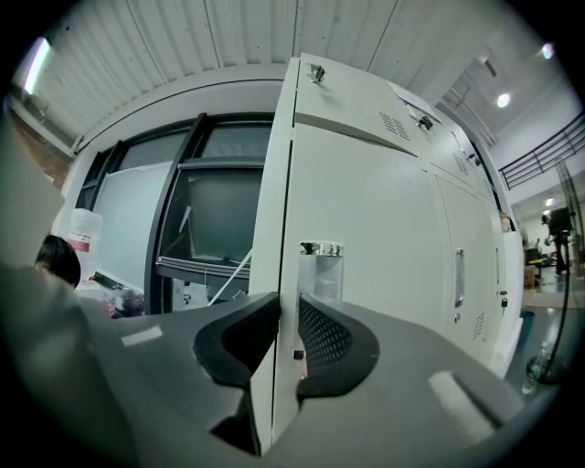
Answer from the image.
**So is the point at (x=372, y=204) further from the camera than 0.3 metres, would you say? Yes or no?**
No.

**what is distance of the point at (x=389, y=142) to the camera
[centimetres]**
~18.8 centimetres.

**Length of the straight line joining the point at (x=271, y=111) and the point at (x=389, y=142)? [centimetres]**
~144.8 centimetres.

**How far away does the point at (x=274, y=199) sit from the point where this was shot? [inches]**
~5.9 inches.

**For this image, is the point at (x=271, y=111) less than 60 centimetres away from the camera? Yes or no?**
No.

